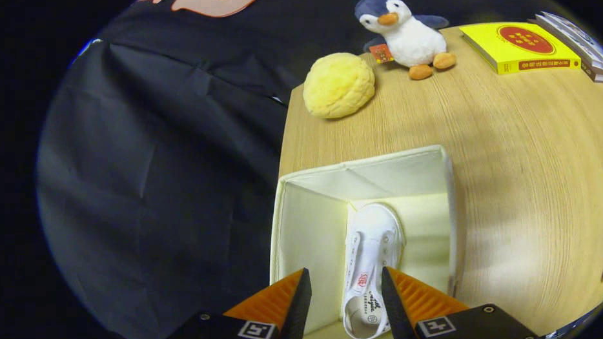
**distance from camera to the open cream storage box at (x=316, y=228)? Answer in centimetres. Return JSON.**
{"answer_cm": 27.6}

**Depth ordering question: the plush penguin at (x=409, y=33) in front of the light wooden table at (x=523, y=203) relative to the camera? Return JSON.**
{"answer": false}

**distance from camera to the round yellow bun-shaped plush at (x=338, y=84)? Answer in centimetres. Return JSON.**
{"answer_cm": 36.0}

**What is the distance between the light wooden table at (x=523, y=203) and the round yellow bun-shaped plush at (x=338, y=84), measured point to point? Answer in centimetres. Return JSON.**
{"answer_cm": 37.8}

**which one closer to camera, point (x=410, y=335) or point (x=407, y=281)? Return JSON.**
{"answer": "point (x=410, y=335)"}

**From the viewpoint of this shot, is point (x=472, y=312) under 2 cm away? Return JSON.**
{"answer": false}

**Which is at a greater distance from the camera, point (x=389, y=35) or point (x=228, y=285)? Return JSON.**
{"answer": "point (x=228, y=285)"}

**Which is closer to the camera if you compare point (x=381, y=230) and point (x=307, y=50)? Return JSON.**
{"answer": "point (x=381, y=230)"}

